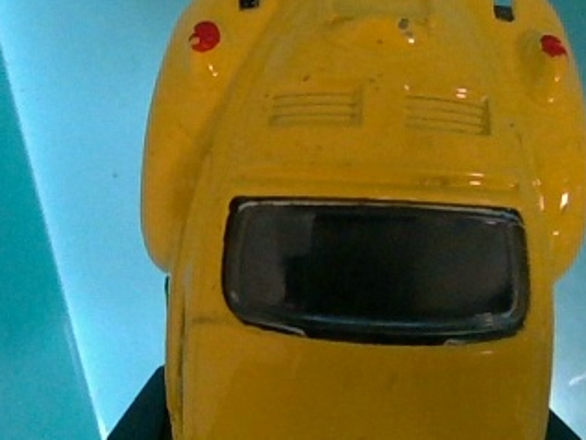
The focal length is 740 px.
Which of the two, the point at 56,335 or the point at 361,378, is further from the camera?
the point at 56,335

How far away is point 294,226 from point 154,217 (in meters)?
0.017

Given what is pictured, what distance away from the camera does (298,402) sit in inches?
2.62

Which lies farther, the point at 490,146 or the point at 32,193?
the point at 32,193

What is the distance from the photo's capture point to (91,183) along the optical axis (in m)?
0.183

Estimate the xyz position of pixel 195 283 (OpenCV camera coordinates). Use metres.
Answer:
(-0.009, 0.006, 0.068)

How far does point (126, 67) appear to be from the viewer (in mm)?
175

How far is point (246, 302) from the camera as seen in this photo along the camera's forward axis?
6.6 centimetres

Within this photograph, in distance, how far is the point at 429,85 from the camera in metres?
0.069

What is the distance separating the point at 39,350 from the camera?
18.0 centimetres

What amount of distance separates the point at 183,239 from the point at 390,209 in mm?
20

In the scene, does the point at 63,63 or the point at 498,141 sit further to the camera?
the point at 63,63

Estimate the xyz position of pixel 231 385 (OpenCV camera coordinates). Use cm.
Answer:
(-0.6, 1.5, 6.7)

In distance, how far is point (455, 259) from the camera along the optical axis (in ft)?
0.220

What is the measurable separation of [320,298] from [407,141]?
0.016 m

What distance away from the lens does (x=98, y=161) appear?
0.182 m

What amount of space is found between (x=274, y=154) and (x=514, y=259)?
0.078 feet

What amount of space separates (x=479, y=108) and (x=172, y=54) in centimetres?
3.1

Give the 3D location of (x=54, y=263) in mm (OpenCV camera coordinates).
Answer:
(-62, 11, 190)

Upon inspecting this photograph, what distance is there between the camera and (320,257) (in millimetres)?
66

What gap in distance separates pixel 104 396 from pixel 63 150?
68mm
